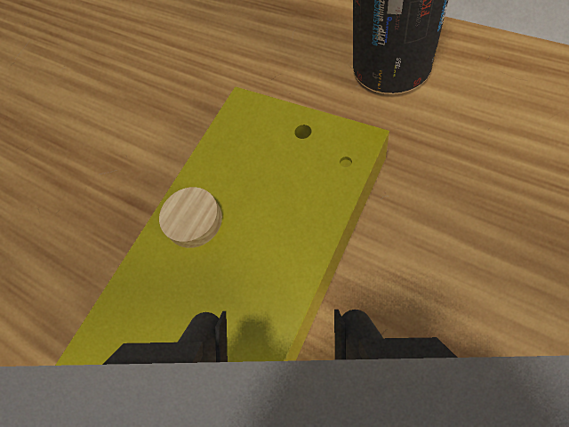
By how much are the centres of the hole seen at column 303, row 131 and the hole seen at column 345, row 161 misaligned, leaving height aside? approx. 3.2 cm
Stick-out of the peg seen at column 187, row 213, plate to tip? approx. 0.9 cm
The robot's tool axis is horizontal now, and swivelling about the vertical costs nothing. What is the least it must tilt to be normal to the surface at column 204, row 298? approx. 90 degrees
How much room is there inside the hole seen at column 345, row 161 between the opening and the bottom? approx. 0.3 cm
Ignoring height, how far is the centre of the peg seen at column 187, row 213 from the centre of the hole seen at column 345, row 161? approx. 8.9 cm
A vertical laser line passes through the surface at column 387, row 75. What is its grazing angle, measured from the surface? approx. 0 degrees
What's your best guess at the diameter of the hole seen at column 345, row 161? approx. 0.7 cm
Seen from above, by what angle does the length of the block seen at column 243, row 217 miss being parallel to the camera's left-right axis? approx. 64 degrees
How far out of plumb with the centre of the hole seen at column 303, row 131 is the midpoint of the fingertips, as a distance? approx. 12.2 cm
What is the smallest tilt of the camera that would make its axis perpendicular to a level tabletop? approx. 27 degrees
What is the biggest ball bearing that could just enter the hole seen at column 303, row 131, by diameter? approx. 1.0 cm
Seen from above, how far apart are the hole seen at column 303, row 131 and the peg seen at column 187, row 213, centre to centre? approx. 8.0 cm
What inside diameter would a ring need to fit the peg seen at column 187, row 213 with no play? approx. 3.1 cm
